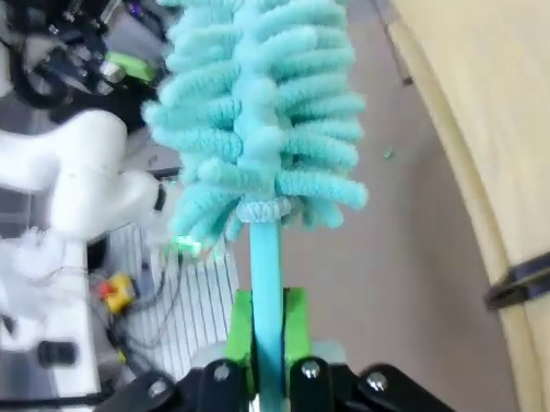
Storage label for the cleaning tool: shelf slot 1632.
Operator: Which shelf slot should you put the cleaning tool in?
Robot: The cleaning tool should go in shelf slot 1632.
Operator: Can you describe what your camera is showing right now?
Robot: A gripper is holding a fluffy teal duster upright by its handle, with a wooden surface on the right and white equipment and cables on the left.
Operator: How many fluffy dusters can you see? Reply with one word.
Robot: One
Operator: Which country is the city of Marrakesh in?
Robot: Marrakesh is in Morocco.
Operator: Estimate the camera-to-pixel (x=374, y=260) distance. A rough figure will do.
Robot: Approximately 622 millimetres.
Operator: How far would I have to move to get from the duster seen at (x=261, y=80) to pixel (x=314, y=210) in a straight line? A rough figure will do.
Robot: Approximately 43 millimetres.
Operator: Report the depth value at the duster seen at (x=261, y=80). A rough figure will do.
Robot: Approximately 103 millimetres.
